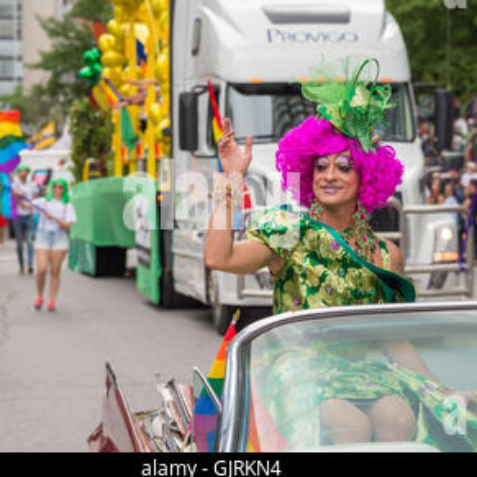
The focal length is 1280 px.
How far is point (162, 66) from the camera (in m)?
14.734
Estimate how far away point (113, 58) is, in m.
18.172
